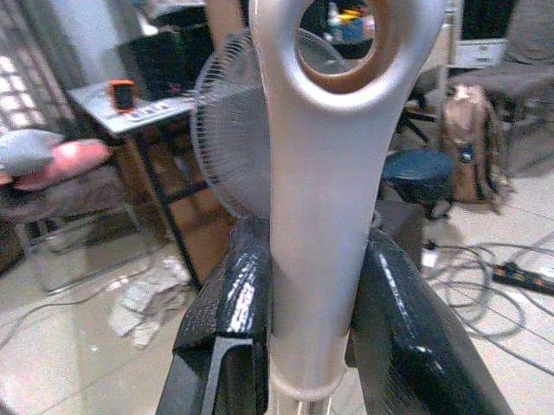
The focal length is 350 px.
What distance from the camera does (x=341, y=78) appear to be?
0.216ft

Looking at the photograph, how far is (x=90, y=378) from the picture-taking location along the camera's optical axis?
3.518ft

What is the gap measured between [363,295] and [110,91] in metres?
1.119

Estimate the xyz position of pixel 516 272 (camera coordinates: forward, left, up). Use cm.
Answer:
(105.7, -71.7, -19.6)

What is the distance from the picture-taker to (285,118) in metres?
0.064

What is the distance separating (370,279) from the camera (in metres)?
0.076

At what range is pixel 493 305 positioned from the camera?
1.008 m

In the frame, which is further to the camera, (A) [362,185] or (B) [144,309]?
(B) [144,309]

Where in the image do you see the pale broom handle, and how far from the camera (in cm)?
(321, 216), 6.8 cm

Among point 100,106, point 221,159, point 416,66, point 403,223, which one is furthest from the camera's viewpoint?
point 100,106

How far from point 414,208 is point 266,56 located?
0.996 m

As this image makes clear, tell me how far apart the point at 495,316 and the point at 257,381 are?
1.137 metres

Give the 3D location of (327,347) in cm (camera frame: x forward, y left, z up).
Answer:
(8.9, -1.2, -3.5)

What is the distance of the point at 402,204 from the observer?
1.004m

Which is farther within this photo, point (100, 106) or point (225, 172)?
point (100, 106)

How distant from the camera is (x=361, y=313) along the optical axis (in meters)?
0.080

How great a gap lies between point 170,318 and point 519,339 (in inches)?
41.72

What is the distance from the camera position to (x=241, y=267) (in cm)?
7.1
